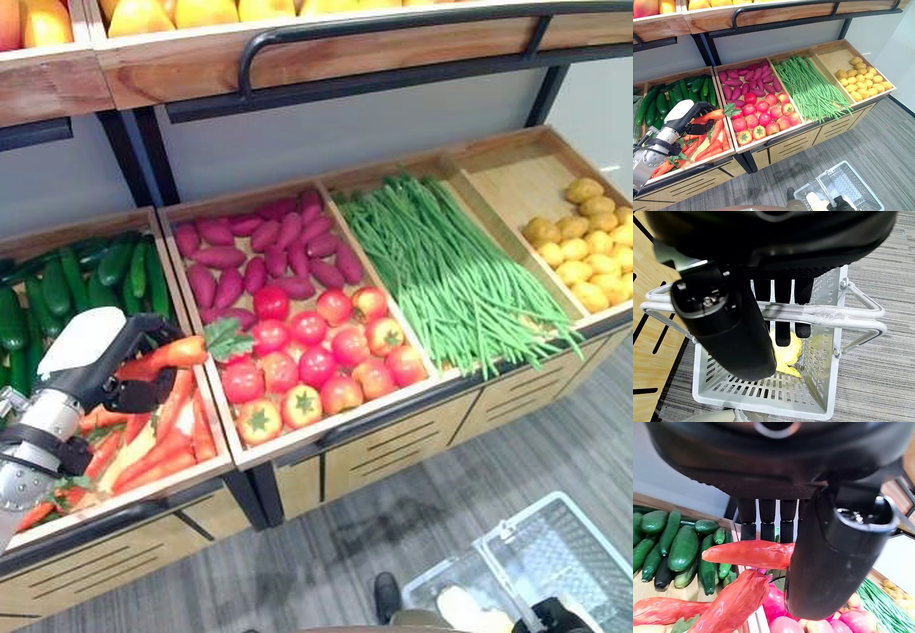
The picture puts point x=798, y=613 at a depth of 9 cm.
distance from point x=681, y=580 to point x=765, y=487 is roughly 30 cm
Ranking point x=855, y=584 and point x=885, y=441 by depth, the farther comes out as point x=855, y=584.
